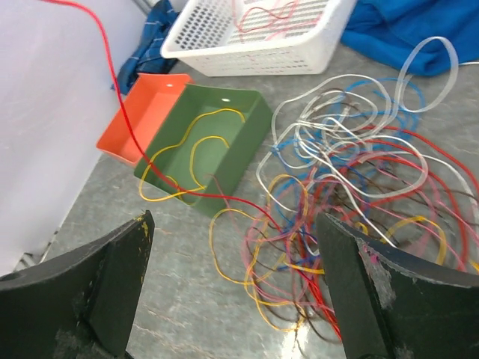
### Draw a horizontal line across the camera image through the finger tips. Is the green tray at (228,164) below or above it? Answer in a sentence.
The green tray at (228,164) appears above the finger tips in the camera image.

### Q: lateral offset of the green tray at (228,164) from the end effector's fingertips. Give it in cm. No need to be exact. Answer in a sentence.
Lining my fingers up with the green tray at (228,164) takes a sideways move of 1 cm left.

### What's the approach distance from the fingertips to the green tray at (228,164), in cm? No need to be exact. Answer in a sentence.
Moving straight along its axis, the tool tip reaches the level of the green tray at (228,164) after 21 cm.

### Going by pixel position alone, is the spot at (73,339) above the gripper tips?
No.

